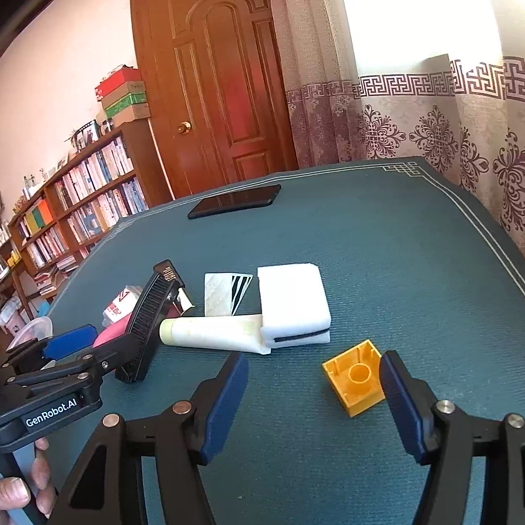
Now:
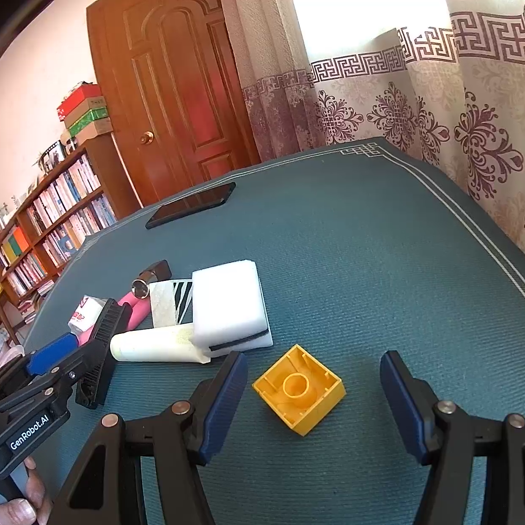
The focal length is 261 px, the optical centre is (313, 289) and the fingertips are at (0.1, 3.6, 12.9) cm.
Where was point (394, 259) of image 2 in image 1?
[435, 276]
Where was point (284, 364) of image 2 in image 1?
[351, 354]
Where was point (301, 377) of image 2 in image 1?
[365, 367]
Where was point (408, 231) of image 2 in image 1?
[447, 253]
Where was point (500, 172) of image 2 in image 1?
out of view
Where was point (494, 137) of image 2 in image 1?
out of view
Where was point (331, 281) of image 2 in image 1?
[382, 291]
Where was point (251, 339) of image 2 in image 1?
[312, 335]
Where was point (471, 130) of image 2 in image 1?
[509, 167]
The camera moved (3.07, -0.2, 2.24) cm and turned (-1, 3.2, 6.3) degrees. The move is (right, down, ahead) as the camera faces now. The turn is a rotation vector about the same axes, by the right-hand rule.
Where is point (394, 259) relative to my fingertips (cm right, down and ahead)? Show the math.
Match in image 1: (435, 276)
Lens distortion: too large to triangulate
Depth ≈ 19.5 cm
Right of the camera ≈ 6.3 cm
Down from the camera ≈ -2.3 cm
Offset = (right, down, depth) - fingertips = (6.3, -2.3, 19.5) - (0.1, 3.6, 12.9) = (6.2, -5.9, 6.6) cm
Would the fingertips close on that exact spot? no
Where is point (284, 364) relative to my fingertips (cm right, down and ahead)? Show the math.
Match in image 1: (351, 354)
Lens distortion: small
Corrected for the turn = (351, 354) rotated by (1, -3.2, -6.3) degrees = (343, 345)
Parallax in x = 343 - 284 = 59 px
Pixels from centre = 343 - 313 = 30 px
Depth = (focal length · move right - pixels from centre · move ahead) / parallax = (261 · 3.07 - 30 · 2.24) / 59 = (801.27 - 67.2) / 59 = 734.07 / 59 = 12.4 cm
Right of the camera = (x - centre x) · depth / focal length = (284 - 313) · 12.4 / 261 = -1.4 cm
Down from the camera = (y - centre y) · depth / focal length = (364 - 289) · 12.4 / 261 = 3.6 cm
Offset = (right, down, depth) - fingertips = (-1.4, 3.6, 12.4) - (0.1, 3.6, 12.9) = (-1.5, 0.0, -0.5) cm
Would the fingertips close on that exact spot? yes
